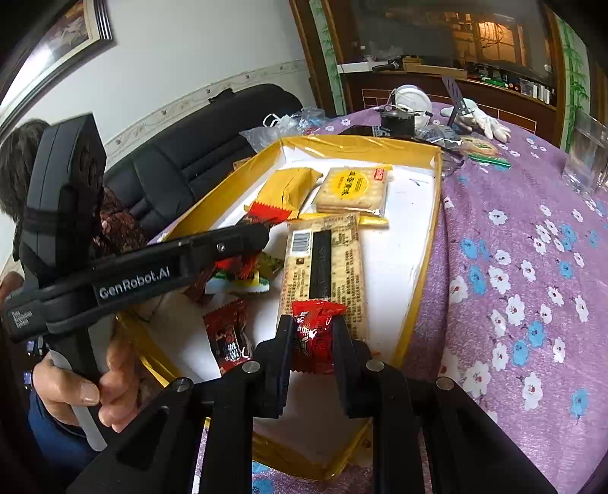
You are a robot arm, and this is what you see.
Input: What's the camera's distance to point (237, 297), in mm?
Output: Roughly 190 millimetres.
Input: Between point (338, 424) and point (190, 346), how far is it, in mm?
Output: Roughly 129 millimetres.
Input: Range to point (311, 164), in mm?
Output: Roughly 318 millimetres.
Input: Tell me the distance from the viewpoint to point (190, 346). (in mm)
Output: Roughly 165 millimetres.
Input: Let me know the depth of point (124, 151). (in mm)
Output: Roughly 839 millimetres.
